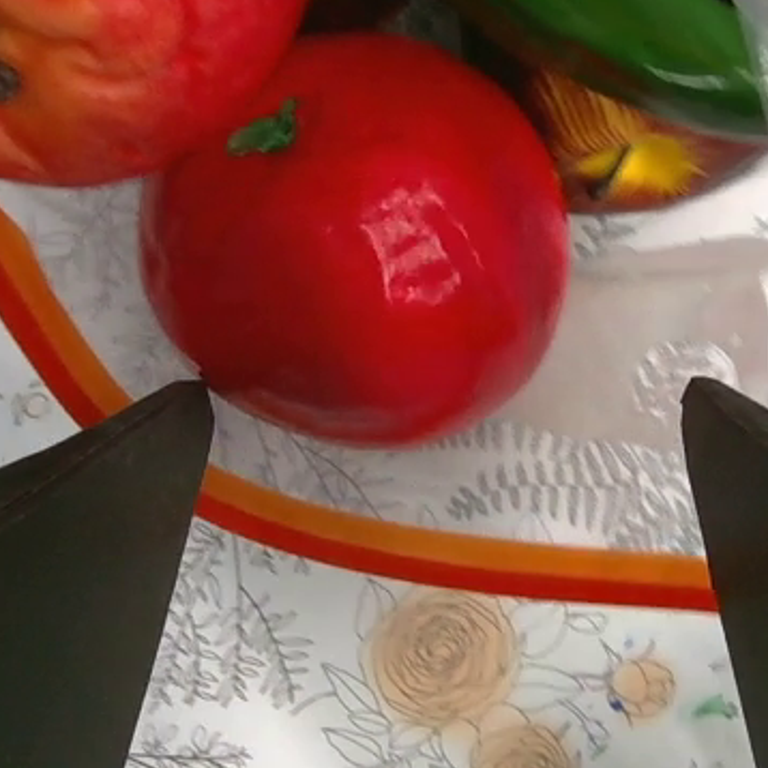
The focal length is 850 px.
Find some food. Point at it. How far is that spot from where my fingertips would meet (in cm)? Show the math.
Where the fingertips would meet: at (443, 399), depth ≈ 14.9 cm
Food: at (357, 254), depth ≈ 12.8 cm
Ahead = object depth - fingertip depth = 12.8 - 14.9 = -2.1 cm
Right of the fingertips ≈ -1.3 cm
Down from the fingertips ≈ -2.5 cm
Total distance = √(ahead² + right² + down²) = √((-2.1)² + (-1.3)² + (-2.5)²) = 3.5 cm
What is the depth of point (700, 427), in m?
0.14
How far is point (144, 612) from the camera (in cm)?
11.7
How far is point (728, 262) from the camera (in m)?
0.23
